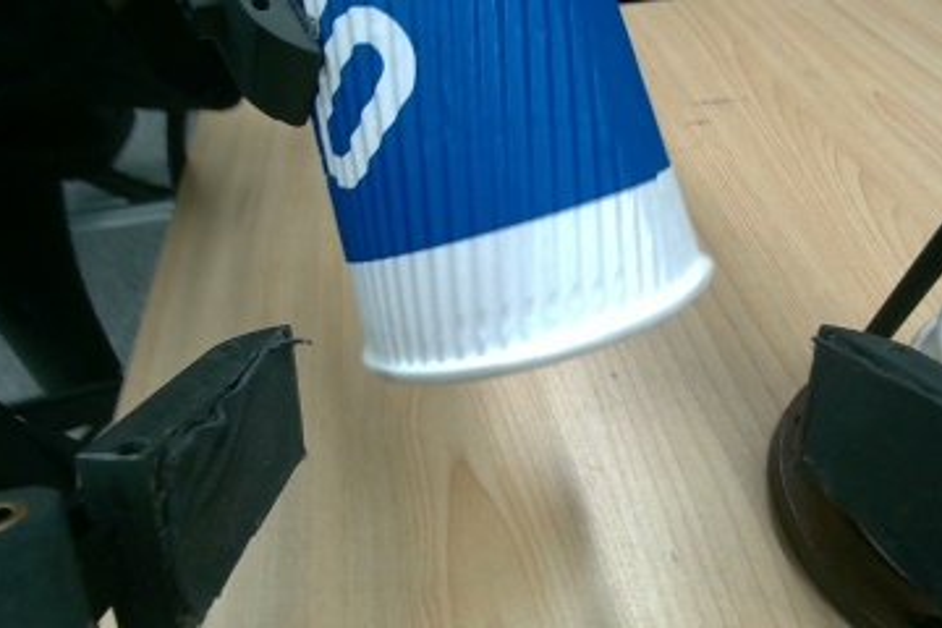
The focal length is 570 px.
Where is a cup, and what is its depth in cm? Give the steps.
Pixel: (522, 244)
Endpoints: (333, 201), (658, 132)
Apparent size = √((658 - 333)² + (201 - 132)²) = 332 px
True size ≈ 5.9 cm
Depth = focal length × true size / apparent size = 570 × 5.9 / 332 = 10.1 cm
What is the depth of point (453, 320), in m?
0.10
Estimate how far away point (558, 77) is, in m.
0.09
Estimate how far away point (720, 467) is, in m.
0.20
